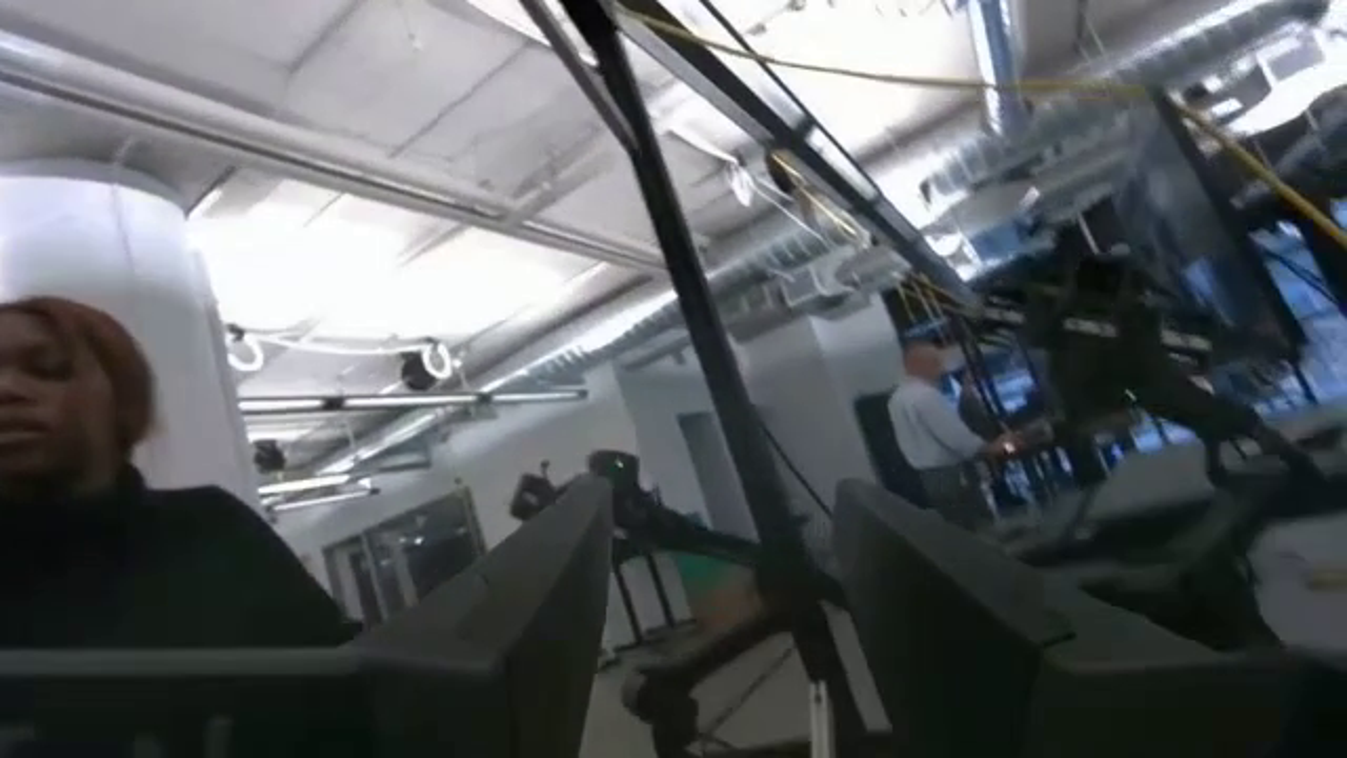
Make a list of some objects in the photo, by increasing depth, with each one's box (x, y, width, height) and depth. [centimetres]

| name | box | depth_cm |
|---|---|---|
| black metal pole | [562, 0, 303, 756] | 78.3 |
| black metal pole | [1151, 88, 156, 270] | 80.8 |
| black metal pole | [615, 0, 357, 301] | 236.8 |
| white ring light | [421, 341, 34, 40] | 483.8 |

